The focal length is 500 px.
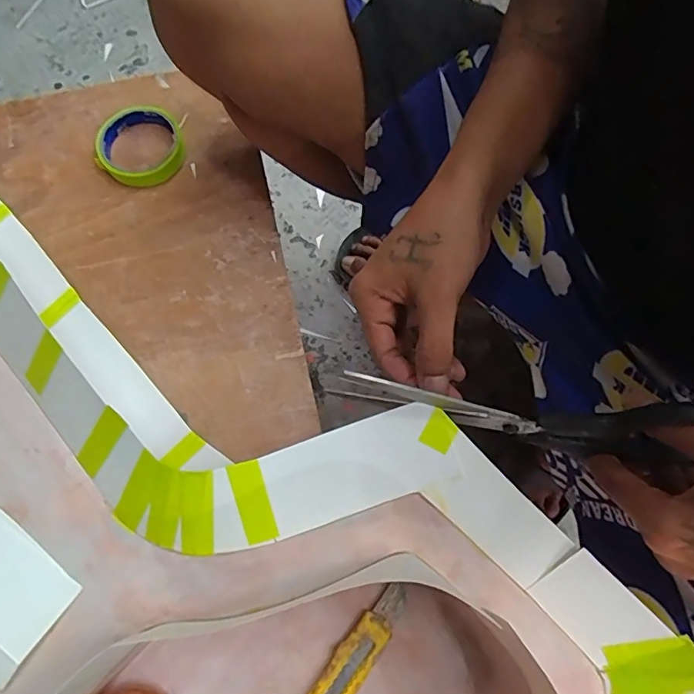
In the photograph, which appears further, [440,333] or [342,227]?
[342,227]

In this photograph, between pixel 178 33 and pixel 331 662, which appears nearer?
pixel 331 662

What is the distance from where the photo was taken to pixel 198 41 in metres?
0.376

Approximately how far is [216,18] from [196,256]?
0.209 m

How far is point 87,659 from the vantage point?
0.262m

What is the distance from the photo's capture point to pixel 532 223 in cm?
36.7

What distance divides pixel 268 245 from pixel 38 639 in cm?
35.5

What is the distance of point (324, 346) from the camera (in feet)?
2.356

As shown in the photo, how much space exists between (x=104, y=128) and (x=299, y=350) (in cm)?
32.0

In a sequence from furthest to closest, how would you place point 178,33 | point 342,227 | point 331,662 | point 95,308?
point 342,227
point 95,308
point 178,33
point 331,662

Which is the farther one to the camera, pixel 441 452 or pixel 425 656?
pixel 425 656

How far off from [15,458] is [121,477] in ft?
0.239

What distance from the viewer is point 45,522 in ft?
0.951

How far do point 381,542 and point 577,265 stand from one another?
0.234 metres

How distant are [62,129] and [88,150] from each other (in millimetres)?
41

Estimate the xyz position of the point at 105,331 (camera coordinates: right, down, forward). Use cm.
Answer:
(-22.5, -1.5, 46.9)

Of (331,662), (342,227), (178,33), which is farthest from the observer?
(342,227)

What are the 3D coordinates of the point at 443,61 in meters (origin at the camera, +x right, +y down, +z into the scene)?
(0.072, -0.213, 0.370)

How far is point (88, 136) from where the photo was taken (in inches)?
21.52

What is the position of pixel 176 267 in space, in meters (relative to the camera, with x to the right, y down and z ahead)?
(-0.167, -0.078, 0.489)

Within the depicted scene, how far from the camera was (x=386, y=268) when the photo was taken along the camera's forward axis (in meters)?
0.301

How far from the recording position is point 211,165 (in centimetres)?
52.2

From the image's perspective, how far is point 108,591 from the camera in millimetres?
277
